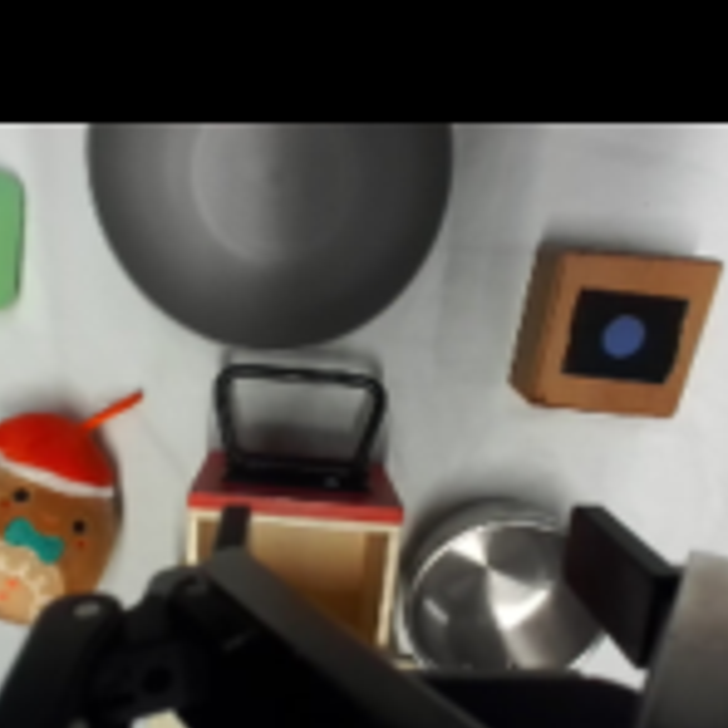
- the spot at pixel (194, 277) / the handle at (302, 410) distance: 110 mm
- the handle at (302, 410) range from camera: 390 mm
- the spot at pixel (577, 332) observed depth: 355 mm
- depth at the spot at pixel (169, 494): 394 mm
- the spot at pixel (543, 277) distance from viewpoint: 366 mm
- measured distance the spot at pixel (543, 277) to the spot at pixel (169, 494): 275 mm
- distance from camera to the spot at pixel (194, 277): 338 mm
